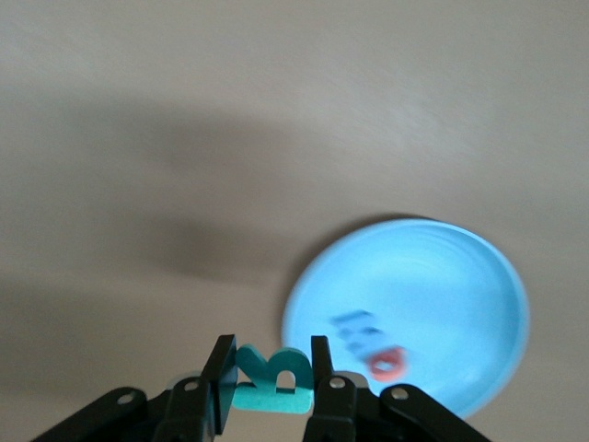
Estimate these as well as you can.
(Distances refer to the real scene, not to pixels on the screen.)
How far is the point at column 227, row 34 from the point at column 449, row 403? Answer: Roughly 14.0 inches.
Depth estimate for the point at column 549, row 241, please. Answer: Roughly 11.6 inches.
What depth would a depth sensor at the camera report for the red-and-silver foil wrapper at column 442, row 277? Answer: No red-and-silver foil wrapper visible.
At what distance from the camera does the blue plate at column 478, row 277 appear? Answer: Roughly 11.7 inches.
